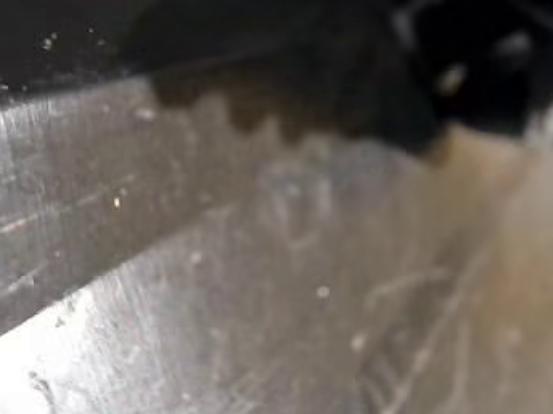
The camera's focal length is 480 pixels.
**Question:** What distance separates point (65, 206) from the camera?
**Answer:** The depth is 7.0 cm.

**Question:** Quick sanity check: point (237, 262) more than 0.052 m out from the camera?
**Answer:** Yes.

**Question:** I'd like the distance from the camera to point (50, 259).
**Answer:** It's roughly 6.7 cm from the lens.

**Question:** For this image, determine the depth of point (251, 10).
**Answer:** It's about 8.7 cm away.

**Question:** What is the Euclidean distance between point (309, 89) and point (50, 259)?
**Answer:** My estimate is 6.6 cm.

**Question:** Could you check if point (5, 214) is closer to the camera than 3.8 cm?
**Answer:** No.

